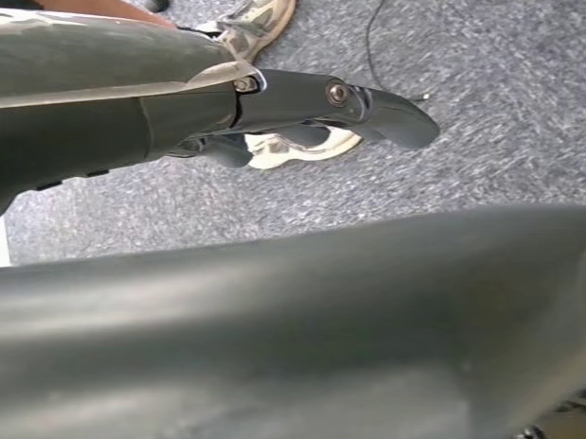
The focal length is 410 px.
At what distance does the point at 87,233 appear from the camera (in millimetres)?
952

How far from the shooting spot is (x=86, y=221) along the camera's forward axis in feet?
3.135

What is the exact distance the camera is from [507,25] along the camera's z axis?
534mm

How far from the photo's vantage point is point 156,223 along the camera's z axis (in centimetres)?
83.9

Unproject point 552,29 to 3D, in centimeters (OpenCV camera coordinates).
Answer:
(33.3, -24.4, 51.1)

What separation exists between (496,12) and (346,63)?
0.221 m

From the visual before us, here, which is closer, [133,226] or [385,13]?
[385,13]

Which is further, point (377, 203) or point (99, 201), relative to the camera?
point (99, 201)

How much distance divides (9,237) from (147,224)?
1.793ft

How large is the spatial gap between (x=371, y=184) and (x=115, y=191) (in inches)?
22.68

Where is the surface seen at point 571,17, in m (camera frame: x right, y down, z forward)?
(0.351, -0.255, 0.501)

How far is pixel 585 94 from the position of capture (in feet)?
1.639

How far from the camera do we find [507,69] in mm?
537

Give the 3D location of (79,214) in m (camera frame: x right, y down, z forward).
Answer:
(-0.499, -0.012, 0.967)

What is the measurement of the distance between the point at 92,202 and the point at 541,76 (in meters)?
0.904

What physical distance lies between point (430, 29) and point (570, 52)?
0.183 metres

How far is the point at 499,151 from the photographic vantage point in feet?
1.801

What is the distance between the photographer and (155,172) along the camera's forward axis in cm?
84.1

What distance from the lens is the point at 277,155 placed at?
0.692m

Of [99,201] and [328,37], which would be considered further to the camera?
[99,201]

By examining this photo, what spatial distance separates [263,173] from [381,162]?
0.211 m
